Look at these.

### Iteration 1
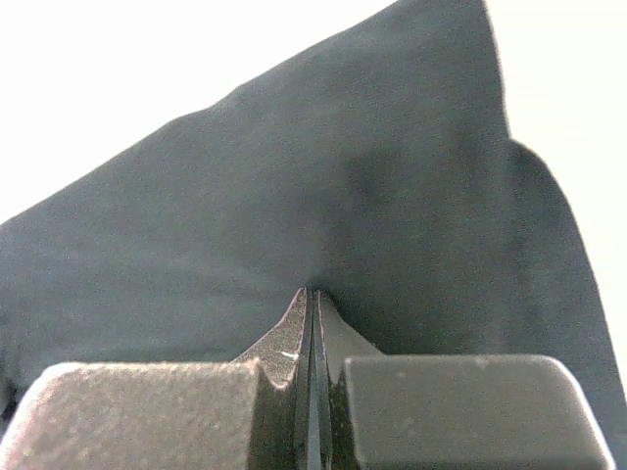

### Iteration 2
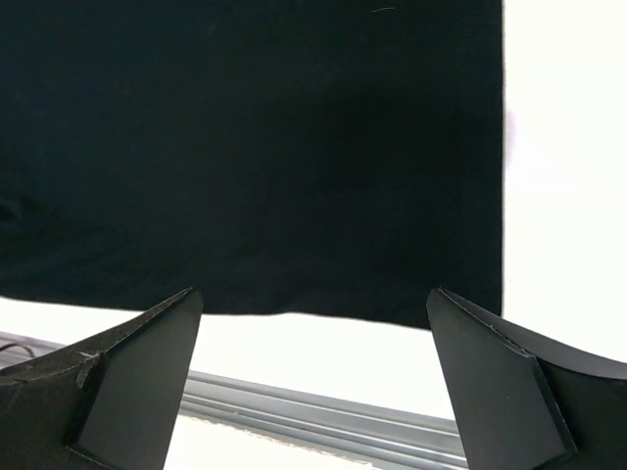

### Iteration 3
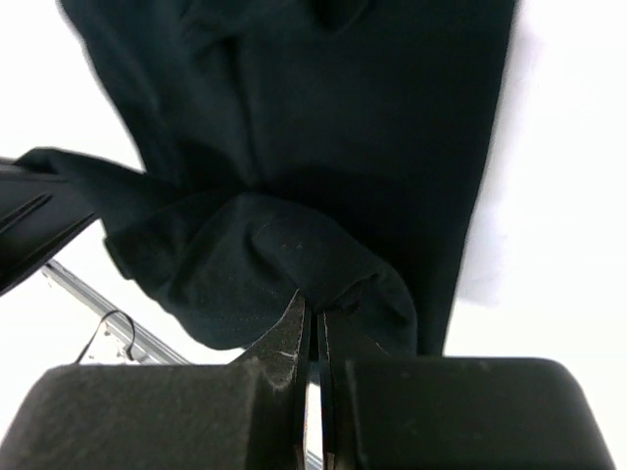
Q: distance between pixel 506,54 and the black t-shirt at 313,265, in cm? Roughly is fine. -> ~9cm
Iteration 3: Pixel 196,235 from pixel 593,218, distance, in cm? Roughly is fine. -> approx 16cm
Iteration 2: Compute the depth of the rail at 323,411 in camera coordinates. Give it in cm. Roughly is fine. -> Close to 35cm.
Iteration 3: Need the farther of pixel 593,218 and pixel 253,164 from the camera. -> My answer is pixel 253,164.
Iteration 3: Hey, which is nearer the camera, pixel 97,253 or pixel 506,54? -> That would be pixel 506,54.
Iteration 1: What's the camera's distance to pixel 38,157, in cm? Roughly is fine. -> Roughly 22cm from the viewpoint.
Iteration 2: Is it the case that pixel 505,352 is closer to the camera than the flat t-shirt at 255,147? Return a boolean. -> True
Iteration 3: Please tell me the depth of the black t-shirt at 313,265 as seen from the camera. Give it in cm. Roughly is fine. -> 14cm, roughly.
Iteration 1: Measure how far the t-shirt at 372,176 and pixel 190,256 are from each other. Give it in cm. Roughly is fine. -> Around 9cm, point to point.
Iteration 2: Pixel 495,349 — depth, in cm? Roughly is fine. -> It's 9cm away.
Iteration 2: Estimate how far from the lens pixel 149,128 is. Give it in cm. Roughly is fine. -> About 25cm from the camera.
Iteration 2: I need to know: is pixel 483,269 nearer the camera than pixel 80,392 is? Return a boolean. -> False
